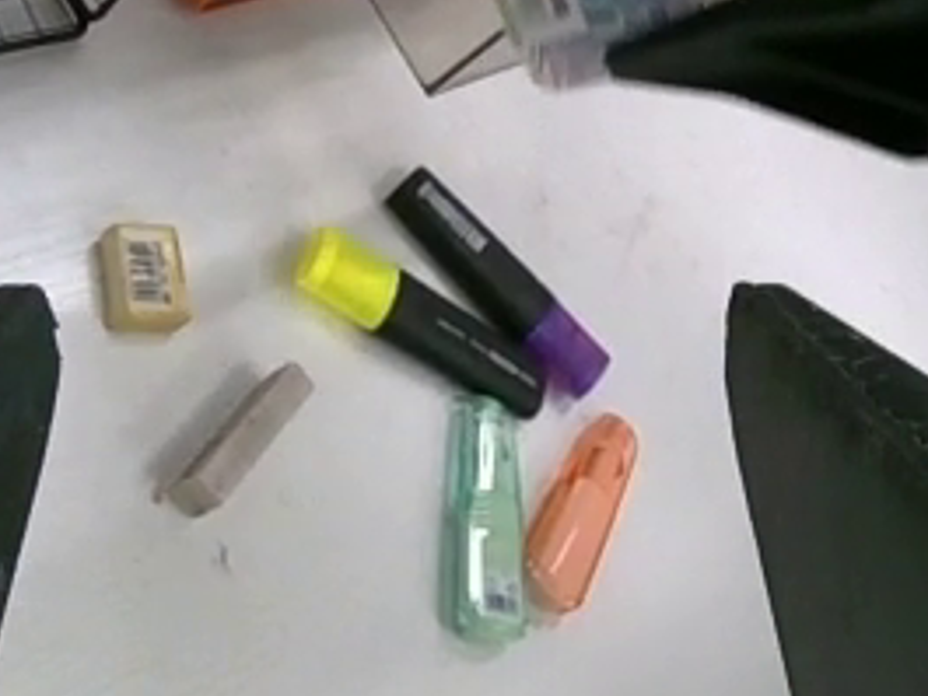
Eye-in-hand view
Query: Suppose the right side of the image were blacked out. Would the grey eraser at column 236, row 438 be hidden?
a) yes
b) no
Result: b)
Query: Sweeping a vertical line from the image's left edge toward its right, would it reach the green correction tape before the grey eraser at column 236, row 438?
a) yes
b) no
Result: b)
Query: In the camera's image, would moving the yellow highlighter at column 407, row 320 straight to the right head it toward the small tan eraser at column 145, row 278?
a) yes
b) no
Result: b)
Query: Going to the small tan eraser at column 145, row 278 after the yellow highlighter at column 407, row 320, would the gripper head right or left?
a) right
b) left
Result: b)
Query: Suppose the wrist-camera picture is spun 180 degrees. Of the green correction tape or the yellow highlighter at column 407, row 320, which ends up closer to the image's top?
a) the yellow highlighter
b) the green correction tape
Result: b)
